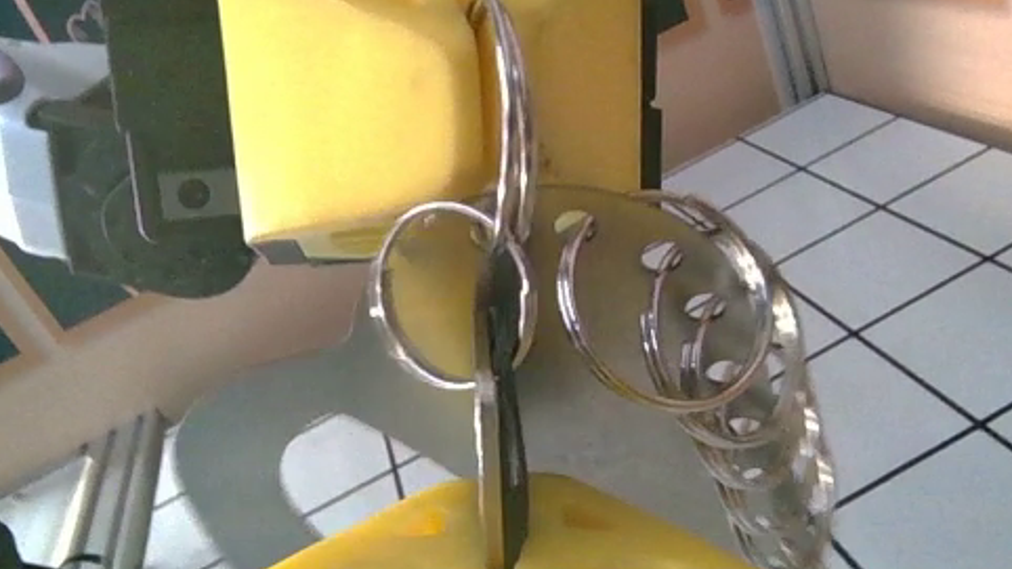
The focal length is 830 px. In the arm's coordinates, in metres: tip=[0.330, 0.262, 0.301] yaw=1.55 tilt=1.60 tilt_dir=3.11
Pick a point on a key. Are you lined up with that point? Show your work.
Key: at (492, 427)
Going straight down, the gripper lands at: (504, 529)
Error right in the picture: about 0.006 m
Error up in the picture: about -0.008 m, after correcting for the viewing angle (in raw pixels, the point is above the landing spot)
Picture right, in the arm's axes = (cos(yaw), sin(yaw)) = (cos(1.55), sin(1.55)) = (0.021, 1.000)
Picture up, in the arm's axes = (-sin(yaw), cos(yaw)) = (-1.000, 0.021)
Move = error right * picture right + error up * picture up = 0.006 * (0.021, 1.000) + (-0.008) * (-1.000, 0.021) = (0.008, 0.006) m
New position = tip + move = (0.330, 0.262) + (0.008, 0.006) = (0.338, 0.268) m
Length of the move = sqrt(0.008^2 + 0.006^2) = 0.010 m
Lined up (within 0.02 m)? 0.010 < 0.02, so yes
